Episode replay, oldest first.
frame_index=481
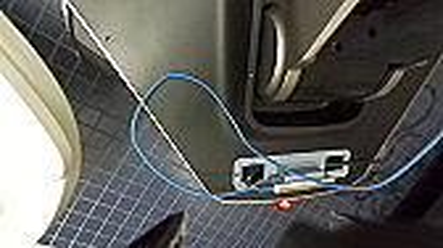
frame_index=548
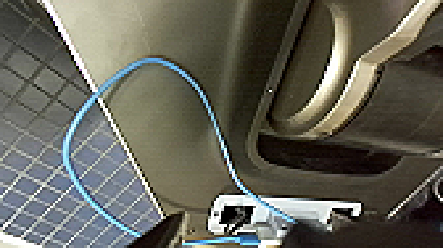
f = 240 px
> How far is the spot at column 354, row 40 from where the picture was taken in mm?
148
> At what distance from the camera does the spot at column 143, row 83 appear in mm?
207
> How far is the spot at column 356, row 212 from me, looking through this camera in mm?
335
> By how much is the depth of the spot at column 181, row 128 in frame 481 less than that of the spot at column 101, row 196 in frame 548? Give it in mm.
282
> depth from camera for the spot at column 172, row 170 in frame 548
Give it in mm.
246
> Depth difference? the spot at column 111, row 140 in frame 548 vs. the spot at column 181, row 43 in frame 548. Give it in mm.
357
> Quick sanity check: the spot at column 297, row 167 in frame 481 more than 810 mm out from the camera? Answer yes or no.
No
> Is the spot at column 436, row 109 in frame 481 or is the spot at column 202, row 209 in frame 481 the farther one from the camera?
spot at column 436, row 109 in frame 481
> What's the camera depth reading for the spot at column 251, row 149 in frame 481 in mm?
352
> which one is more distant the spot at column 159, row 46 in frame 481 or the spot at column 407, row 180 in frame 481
spot at column 407, row 180 in frame 481
